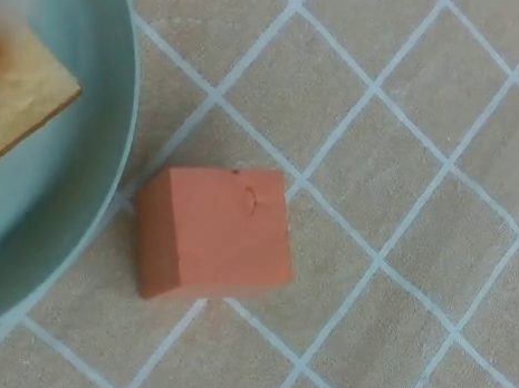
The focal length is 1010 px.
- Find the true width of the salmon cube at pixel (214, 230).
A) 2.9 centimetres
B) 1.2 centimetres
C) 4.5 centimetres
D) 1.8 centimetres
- C) 4.5 centimetres
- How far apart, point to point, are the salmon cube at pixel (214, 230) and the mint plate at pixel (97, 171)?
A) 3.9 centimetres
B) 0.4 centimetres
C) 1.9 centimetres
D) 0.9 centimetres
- A) 3.9 centimetres
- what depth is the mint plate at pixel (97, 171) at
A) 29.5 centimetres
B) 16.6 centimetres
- A) 29.5 centimetres
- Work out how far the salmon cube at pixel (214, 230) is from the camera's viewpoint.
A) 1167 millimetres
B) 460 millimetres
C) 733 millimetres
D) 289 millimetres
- D) 289 millimetres
